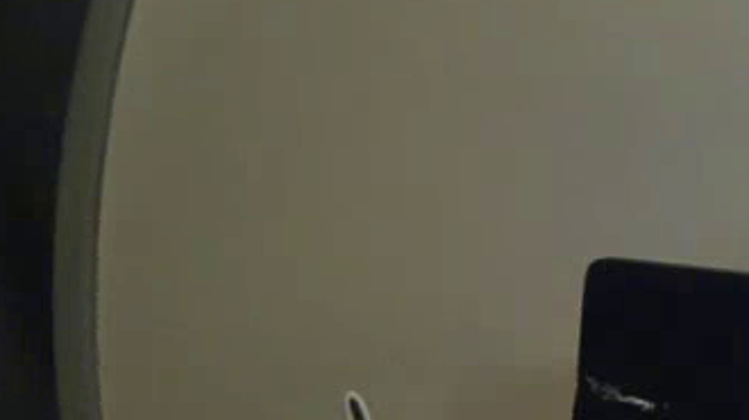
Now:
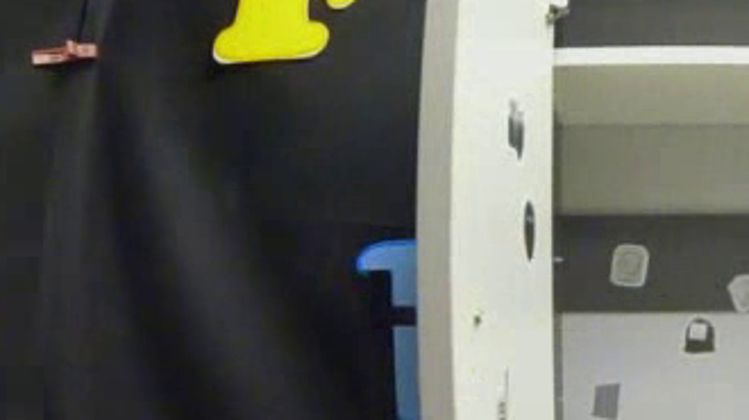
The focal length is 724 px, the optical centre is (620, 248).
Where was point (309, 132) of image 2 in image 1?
[47, 1]
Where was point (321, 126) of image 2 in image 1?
out of view
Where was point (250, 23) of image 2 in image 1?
out of view
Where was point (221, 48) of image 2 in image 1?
out of view
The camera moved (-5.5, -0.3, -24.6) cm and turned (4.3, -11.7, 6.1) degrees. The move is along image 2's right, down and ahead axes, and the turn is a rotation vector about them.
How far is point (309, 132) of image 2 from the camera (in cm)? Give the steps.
Same point in image 1: (47, 1)
Lens distortion: too large to triangulate
Depth ≈ 84.4 cm
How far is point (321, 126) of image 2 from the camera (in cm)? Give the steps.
Same point in image 1: out of view, so can't triangulate
Depth ≈ 84.6 cm
